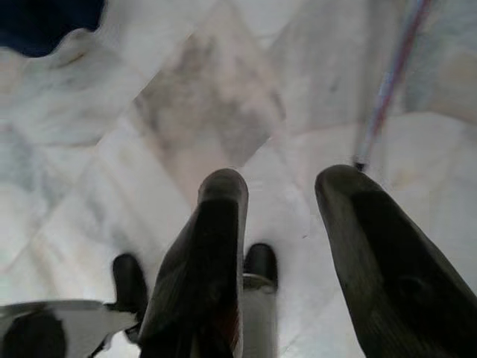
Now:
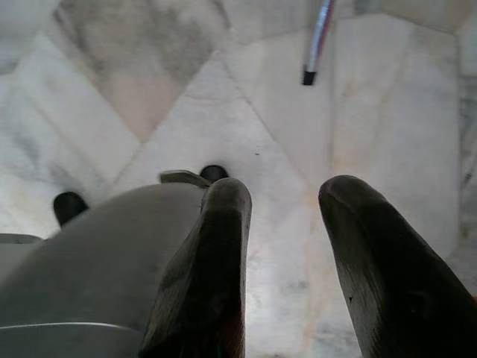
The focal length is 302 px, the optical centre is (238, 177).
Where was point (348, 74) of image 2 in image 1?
[398, 166]
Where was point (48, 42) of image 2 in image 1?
[127, 122]
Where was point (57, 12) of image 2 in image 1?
[137, 99]
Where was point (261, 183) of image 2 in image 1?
[307, 266]
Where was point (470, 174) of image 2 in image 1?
out of view
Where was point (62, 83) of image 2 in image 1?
[134, 158]
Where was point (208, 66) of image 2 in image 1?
[262, 150]
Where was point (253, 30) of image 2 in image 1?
[306, 121]
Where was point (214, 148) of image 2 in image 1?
[262, 226]
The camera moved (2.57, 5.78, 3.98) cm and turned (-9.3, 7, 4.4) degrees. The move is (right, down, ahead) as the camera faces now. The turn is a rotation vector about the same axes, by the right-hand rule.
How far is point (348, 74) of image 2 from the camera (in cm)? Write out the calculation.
Match in image 1: (398, 166)
Lens distortion: small
Corrected for the turn = (398, 166) rotated by (9.3, -7, -4.4) degrees = (353, 108)
Parallax in y = 108 − 74 = 34 px
Pixels from centre = 108 − 177 = -69 px
Depth = (focal length × move down − pixels from centre × move ahead) / parallax = (302 × 5.78 − (-69) × 3.98) / 34 = (1745.56 − (-274.62)) / 34 = 2020.18 / 34 = 59.4 cm
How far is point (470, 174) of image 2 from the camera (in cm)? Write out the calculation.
Match in image 1: out of view, so can't triangulate
Depth ≈ 61.5 cm
